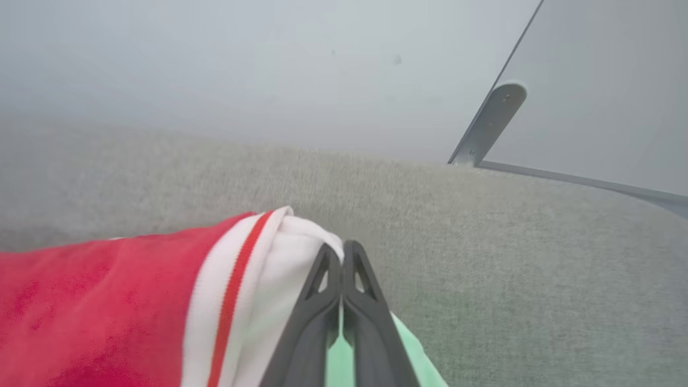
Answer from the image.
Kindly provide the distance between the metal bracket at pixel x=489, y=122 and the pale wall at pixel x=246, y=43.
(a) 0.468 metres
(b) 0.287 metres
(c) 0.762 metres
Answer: b
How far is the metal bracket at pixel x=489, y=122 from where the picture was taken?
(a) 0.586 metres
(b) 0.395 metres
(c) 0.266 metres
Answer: b
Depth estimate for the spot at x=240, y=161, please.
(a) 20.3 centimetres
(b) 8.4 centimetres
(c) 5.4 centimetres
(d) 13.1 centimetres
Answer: a
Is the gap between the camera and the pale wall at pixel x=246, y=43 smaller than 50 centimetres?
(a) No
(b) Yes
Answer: b
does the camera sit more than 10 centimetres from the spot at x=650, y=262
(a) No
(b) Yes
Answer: b
